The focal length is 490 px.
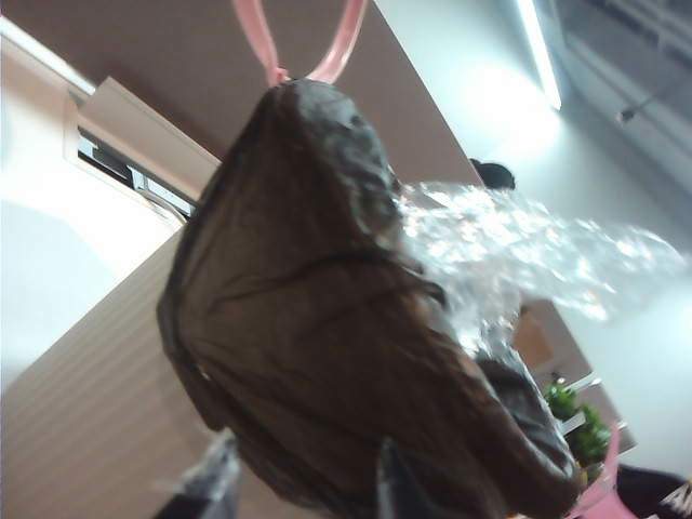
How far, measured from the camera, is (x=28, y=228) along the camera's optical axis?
403 mm

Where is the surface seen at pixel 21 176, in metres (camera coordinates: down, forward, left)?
(-0.074, 0.432, 0.293)

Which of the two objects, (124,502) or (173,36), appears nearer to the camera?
(124,502)

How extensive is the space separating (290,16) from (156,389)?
20.89 inches

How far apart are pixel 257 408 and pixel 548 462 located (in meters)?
0.109

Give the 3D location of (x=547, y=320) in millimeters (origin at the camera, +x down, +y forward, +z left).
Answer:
(188, 1549, -605)

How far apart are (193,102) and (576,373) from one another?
194.6cm

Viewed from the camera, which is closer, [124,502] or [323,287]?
[323,287]

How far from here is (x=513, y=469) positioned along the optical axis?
172 millimetres

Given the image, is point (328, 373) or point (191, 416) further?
point (191, 416)

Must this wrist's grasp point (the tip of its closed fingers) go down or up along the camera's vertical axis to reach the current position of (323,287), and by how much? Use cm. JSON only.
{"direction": "up", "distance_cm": 2.9}

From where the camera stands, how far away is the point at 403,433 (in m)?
0.165

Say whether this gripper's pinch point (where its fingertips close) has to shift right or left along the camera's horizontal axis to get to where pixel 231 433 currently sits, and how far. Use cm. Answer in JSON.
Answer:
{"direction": "left", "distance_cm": 3.2}

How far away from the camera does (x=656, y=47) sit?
4494 millimetres

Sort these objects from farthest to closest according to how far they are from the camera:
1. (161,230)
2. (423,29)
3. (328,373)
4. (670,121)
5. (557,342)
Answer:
(423,29)
(670,121)
(557,342)
(161,230)
(328,373)

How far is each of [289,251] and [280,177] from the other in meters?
0.031

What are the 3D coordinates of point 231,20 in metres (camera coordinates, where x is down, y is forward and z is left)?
(-0.286, 0.586, 0.146)

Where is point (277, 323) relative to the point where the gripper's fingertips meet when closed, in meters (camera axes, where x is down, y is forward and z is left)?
(-0.017, 0.070, 0.017)

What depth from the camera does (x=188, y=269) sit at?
0.178m

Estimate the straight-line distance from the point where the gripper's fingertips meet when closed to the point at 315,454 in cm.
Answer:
8.0

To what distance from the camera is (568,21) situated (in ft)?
16.478

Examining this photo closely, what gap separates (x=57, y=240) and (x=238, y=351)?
1.112ft

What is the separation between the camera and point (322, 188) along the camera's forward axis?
172 mm

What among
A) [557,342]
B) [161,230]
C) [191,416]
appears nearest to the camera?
[191,416]

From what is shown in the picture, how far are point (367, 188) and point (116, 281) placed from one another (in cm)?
36.1

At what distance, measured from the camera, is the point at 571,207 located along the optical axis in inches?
198.38

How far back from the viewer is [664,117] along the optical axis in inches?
168.22
